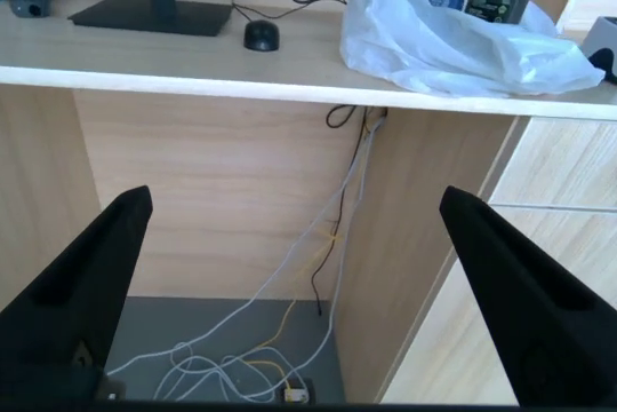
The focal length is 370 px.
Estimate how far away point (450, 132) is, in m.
0.586
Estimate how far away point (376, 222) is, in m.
0.887
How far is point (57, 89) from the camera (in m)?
0.791
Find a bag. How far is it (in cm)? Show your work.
Pixel: (467, 52)
Opposite edges: (340, 44), (583, 55)
Apparent size = √((583 − 340)² + (55 − 44)²) = 243 px
Physical size ≈ 24.7 cm
Distance from the camera = focal length × physical size / apparent size = 370 × 24.7 / 243 = 37.6 cm
